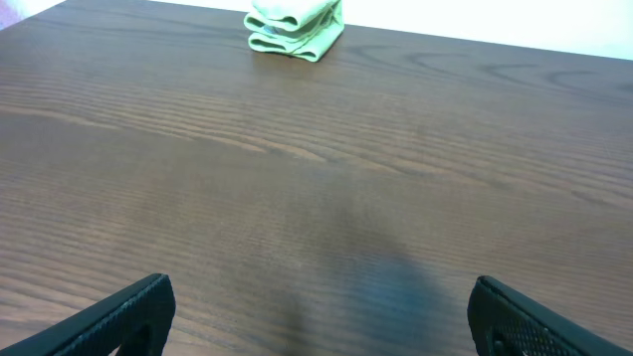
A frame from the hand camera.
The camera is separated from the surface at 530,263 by 253 millimetres.
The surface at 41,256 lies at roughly 238 millimetres from the camera.
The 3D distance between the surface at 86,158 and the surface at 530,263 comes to 404 millimetres.
